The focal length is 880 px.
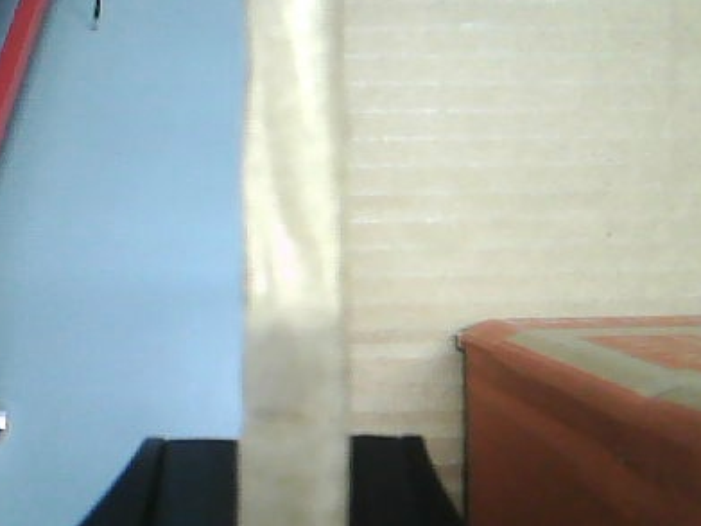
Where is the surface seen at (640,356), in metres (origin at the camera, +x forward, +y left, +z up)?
(0.224, -0.069, -0.022)

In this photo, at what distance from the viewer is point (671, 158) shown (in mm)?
271

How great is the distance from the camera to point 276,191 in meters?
0.09

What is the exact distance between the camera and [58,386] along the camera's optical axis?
103.4 cm

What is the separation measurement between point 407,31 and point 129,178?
0.86m

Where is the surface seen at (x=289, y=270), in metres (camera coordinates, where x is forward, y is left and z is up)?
(0.085, 0.006, -0.001)

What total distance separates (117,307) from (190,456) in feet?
3.24

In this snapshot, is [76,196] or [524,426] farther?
[76,196]

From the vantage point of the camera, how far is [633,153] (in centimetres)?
27.0

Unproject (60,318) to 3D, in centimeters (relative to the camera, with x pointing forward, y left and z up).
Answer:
(104.4, 34.8, -6.7)

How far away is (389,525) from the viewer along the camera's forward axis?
0.312ft

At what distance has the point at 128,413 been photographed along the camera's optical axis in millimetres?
1039

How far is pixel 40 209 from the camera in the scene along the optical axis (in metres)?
1.06

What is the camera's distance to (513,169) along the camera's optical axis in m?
0.26

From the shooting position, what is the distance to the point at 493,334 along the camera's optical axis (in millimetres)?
240

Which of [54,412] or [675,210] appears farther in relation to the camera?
[54,412]

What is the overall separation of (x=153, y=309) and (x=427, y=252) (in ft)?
2.77

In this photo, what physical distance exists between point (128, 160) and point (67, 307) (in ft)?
0.64

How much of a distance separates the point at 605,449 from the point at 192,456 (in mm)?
126

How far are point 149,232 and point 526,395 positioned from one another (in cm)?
88.6

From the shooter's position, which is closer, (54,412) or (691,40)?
(691,40)
